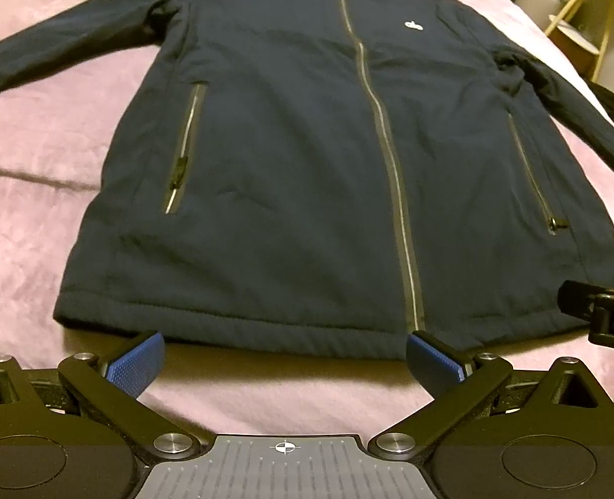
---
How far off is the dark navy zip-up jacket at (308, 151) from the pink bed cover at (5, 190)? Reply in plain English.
My estimate is 28.7 cm.

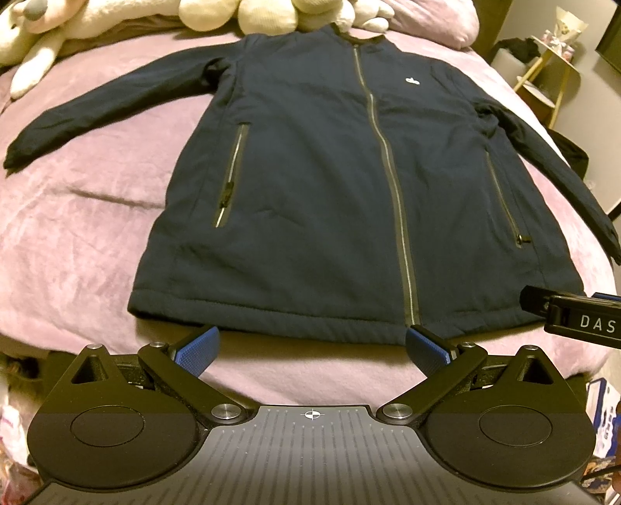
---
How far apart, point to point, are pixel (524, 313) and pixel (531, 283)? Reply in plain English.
4.3 cm

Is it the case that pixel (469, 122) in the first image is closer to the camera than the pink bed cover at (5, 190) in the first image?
nope

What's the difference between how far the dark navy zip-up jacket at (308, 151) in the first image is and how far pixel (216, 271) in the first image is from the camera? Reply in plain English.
Estimated 6.9 cm.

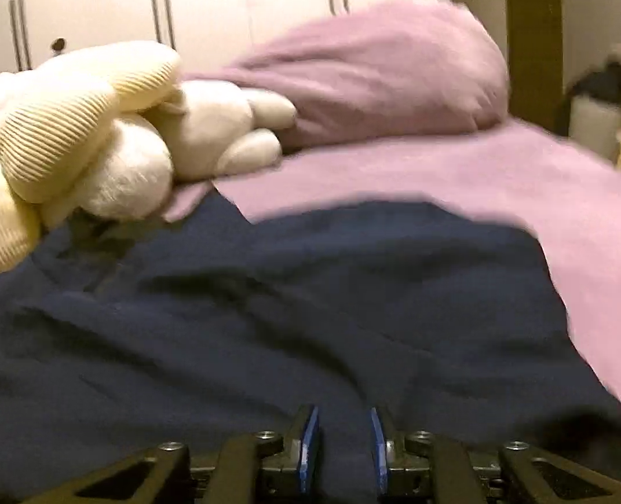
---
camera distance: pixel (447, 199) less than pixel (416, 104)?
yep

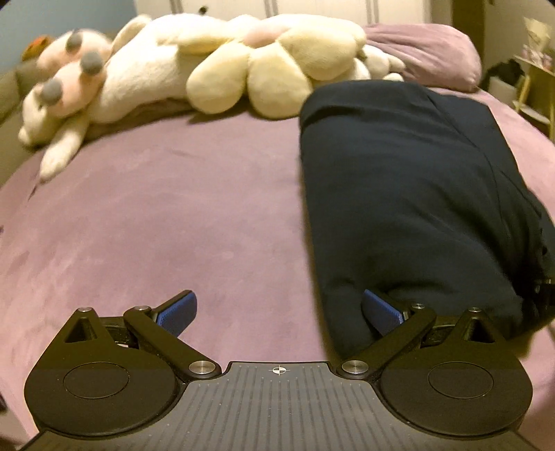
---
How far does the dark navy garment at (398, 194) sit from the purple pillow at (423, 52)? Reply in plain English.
Close to 84.7 cm.

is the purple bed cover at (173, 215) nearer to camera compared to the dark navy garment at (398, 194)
nope

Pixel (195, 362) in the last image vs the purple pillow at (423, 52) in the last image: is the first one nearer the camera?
yep

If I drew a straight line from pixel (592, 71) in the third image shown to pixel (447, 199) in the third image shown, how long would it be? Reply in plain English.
Roughly 224.6 cm.

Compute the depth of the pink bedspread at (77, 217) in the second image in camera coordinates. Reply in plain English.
Looks like 26.4 cm.

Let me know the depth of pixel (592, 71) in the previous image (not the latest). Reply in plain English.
About 184.9 cm from the camera.

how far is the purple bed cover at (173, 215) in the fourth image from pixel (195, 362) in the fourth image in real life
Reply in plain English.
About 30.7 cm.

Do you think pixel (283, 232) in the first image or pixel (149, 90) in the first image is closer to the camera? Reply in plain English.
That would be pixel (283, 232) in the first image.

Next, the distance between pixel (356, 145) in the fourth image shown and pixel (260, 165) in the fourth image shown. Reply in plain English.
Straight line: 22.7 cm.

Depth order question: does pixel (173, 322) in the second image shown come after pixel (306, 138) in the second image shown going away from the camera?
nope

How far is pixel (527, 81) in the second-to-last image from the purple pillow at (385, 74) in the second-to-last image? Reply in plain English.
307.1 cm

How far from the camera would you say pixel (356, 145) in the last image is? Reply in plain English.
Depth: 20.5 cm.

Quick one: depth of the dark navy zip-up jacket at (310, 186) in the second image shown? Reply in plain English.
The dark navy zip-up jacket at (310, 186) in the second image shown sits about 29.1 cm away.

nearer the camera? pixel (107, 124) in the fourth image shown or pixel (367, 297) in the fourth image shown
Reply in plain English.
Pixel (367, 297) in the fourth image shown is closer to the camera.

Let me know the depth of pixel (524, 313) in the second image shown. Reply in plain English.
26.3 cm.

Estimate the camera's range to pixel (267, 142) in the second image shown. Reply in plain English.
It's 32.1 cm away.

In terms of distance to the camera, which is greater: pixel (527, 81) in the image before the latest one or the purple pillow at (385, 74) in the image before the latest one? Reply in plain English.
That would be pixel (527, 81) in the image before the latest one.

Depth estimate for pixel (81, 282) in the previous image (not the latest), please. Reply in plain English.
I'd say 31.5 cm.

